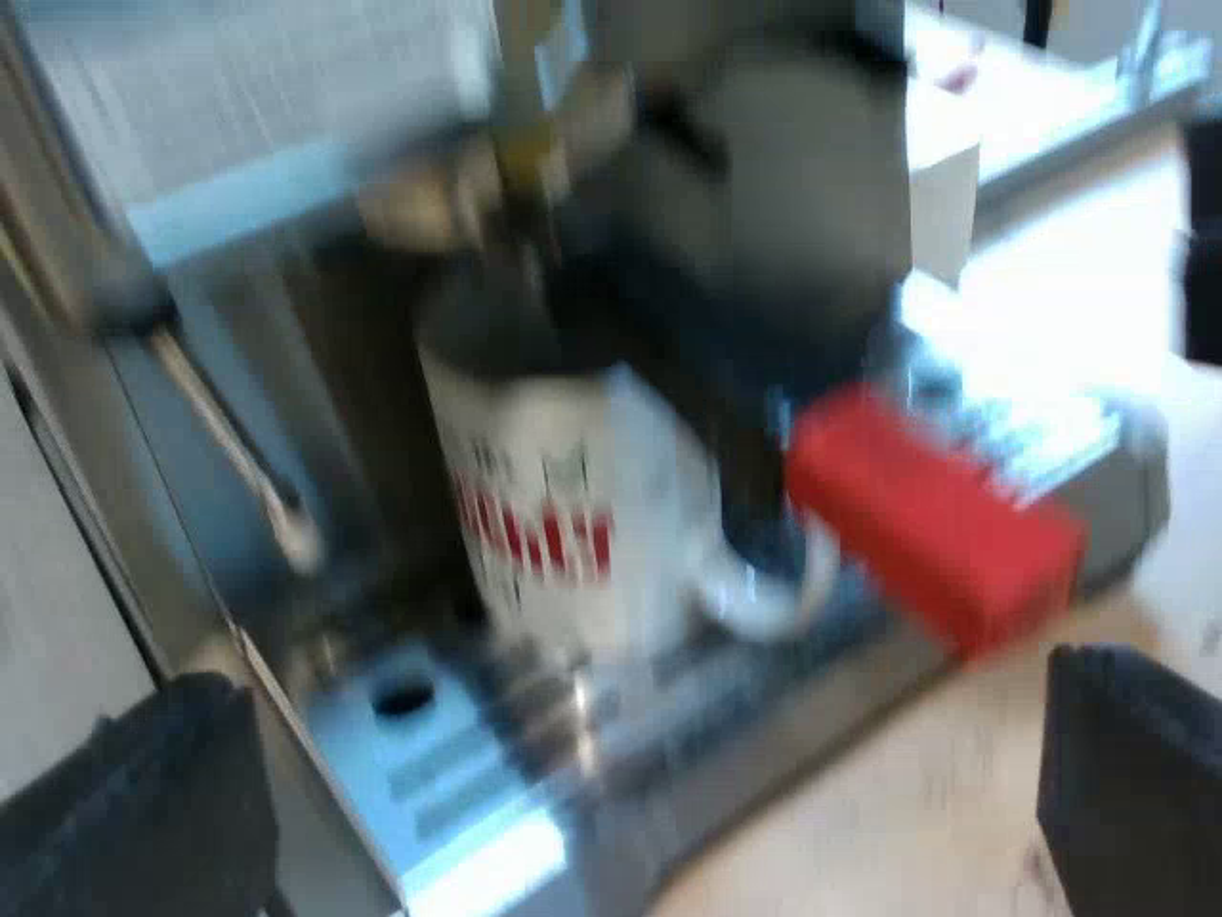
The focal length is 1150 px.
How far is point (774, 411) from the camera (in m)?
0.19
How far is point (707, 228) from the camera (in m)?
0.39
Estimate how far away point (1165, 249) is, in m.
0.57
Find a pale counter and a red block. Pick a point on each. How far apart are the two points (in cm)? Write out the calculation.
Pale counter: at (1070, 94), depth ≈ 67.6 cm
Red block: at (936, 516), depth ≈ 17.5 cm
Offset in the image plane ≈ 31.3 cm
Depth offset = 67.6 − 17.5 = 50.1 cm
Distance = √(offset in the image plane² + depth offset²) = √(31.3² + 50.1²) = 59.1 cm
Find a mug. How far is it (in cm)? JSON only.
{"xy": [554, 516], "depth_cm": 30.3}
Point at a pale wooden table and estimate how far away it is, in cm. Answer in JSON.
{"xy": [917, 820], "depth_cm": 35.5}
